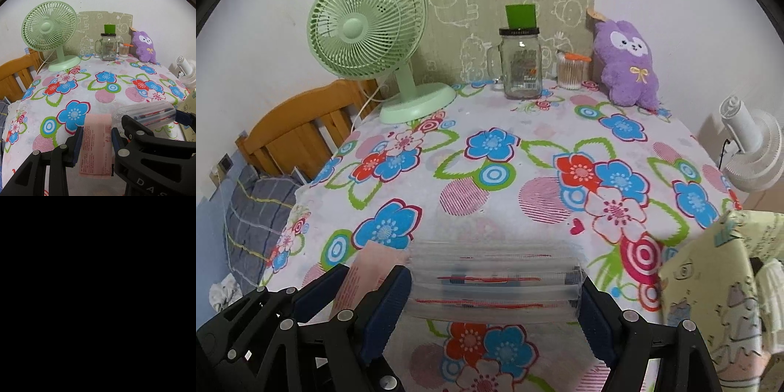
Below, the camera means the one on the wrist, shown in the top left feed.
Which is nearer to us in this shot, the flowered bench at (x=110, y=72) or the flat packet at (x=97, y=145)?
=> flat packet
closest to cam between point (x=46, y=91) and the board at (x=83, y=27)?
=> point (x=46, y=91)
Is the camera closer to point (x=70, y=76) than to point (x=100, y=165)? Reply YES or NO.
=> NO.
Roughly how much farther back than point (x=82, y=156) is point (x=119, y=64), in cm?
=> 30.7
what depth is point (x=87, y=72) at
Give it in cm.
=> 34.8
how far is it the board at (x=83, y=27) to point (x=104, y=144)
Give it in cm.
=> 55.5
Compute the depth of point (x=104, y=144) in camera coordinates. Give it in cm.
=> 10.3
